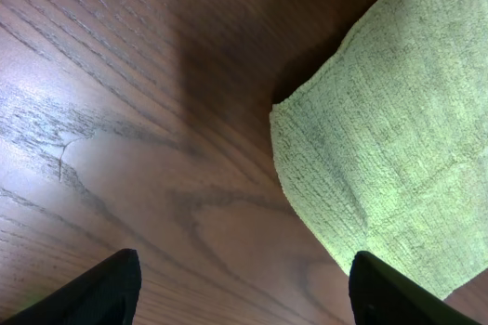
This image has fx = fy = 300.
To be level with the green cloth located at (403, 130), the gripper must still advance 131 mm.
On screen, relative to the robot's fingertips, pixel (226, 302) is lower.
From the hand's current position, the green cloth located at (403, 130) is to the right.
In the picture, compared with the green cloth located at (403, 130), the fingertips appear lower.
